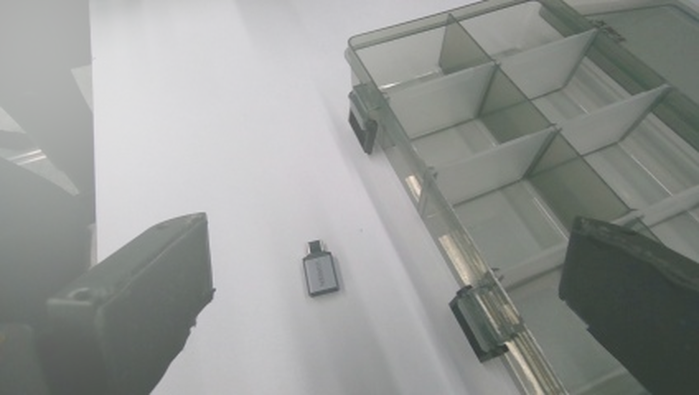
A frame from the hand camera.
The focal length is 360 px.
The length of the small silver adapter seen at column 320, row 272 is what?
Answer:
around 2.7 cm
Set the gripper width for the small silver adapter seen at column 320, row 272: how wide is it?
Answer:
I'd say 1.5 cm.
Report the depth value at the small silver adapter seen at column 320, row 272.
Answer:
16.8 cm, roughly.
